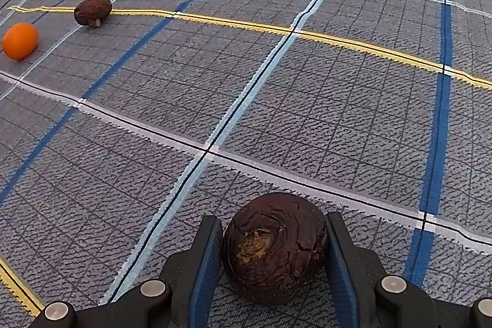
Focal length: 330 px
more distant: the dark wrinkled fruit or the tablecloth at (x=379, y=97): the tablecloth
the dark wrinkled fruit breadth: 3.9 cm
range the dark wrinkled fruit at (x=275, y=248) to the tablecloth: 11.0 cm
